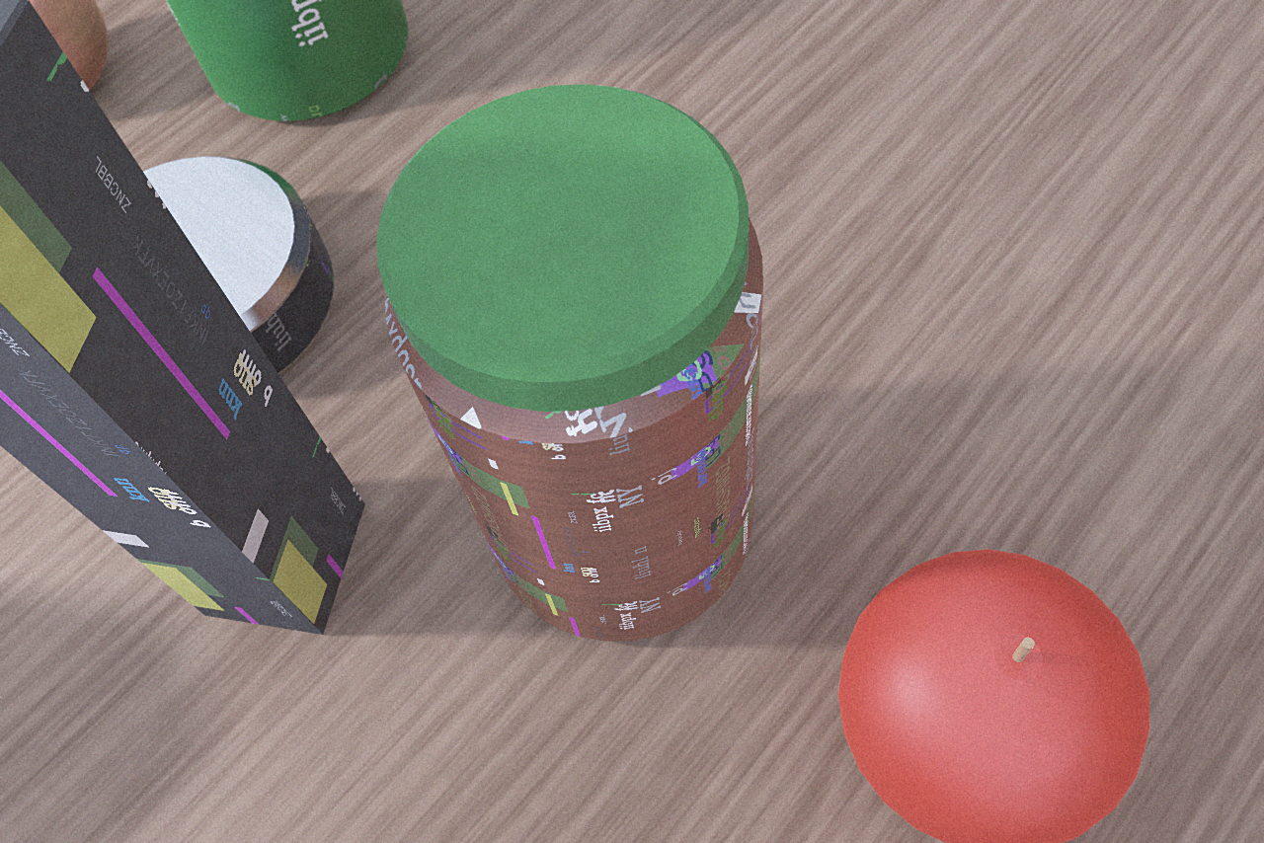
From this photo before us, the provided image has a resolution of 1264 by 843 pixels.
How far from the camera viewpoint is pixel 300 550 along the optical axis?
321 millimetres

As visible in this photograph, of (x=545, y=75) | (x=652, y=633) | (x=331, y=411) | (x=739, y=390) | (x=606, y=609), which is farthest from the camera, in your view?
(x=545, y=75)

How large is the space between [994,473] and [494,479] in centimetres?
17.7

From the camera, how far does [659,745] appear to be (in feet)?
1.055

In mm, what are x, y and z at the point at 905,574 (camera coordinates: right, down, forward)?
(69, 39, 290)

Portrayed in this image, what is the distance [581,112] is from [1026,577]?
0.491 feet

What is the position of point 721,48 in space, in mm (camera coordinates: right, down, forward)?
(35, -147, 451)

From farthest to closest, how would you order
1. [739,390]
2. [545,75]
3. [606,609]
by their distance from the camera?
[545,75]
[606,609]
[739,390]

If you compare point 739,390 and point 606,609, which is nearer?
point 739,390

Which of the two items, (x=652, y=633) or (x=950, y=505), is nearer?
(x=652, y=633)

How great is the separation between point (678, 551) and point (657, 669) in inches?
2.46

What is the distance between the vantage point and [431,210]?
22.8 centimetres

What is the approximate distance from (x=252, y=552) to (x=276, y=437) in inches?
1.18

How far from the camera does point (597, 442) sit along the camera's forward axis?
224mm

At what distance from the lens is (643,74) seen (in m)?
0.447

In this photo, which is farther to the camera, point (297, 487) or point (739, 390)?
point (297, 487)

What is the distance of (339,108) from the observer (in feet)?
1.447

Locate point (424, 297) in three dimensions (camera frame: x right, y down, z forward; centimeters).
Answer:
(-4.0, -2.4, 21.8)

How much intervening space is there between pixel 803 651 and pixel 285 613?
150 mm

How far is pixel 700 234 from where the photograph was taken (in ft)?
0.723

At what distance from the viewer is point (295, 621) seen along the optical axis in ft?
1.104

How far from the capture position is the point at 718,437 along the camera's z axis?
249mm

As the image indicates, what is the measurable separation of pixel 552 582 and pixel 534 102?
0.123 m
